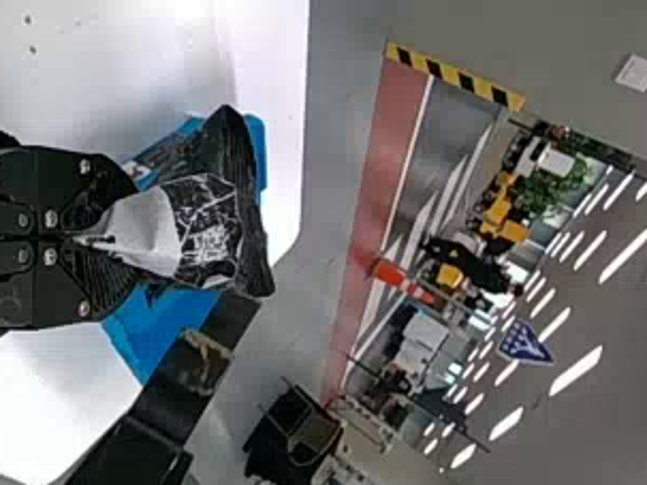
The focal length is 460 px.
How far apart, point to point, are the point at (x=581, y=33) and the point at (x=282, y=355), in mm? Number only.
3211
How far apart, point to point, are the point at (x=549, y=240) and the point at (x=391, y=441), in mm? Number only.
5017
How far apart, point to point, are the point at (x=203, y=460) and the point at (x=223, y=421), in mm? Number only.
428
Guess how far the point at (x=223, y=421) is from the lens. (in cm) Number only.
371.2
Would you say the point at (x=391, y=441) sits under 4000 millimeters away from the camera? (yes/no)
no
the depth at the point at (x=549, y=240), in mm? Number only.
9219
